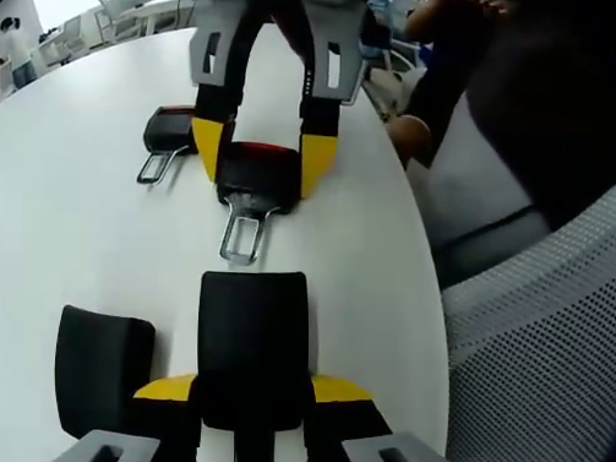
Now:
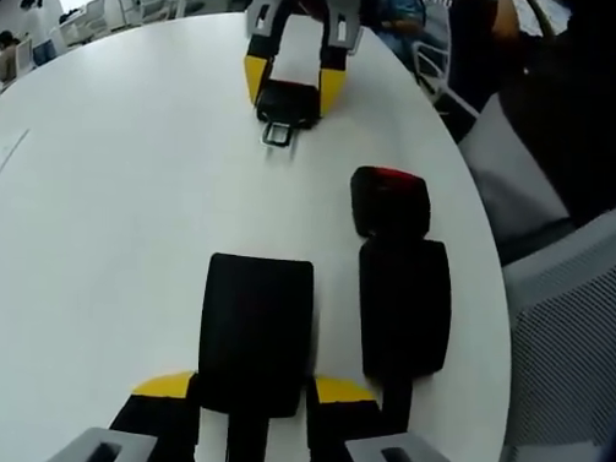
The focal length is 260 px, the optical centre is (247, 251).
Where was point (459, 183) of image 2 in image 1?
[387, 185]
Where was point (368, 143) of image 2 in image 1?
hidden
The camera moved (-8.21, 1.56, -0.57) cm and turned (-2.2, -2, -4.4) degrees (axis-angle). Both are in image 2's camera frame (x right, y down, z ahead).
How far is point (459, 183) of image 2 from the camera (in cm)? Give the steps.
Same point in image 1: (387, 185)
Lens distortion: too large to triangulate
Depth by eye ≈ 18.3 cm
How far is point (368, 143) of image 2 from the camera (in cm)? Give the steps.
Same point in image 1: hidden, so can't triangulate
Depth by eye ≈ 19.7 cm
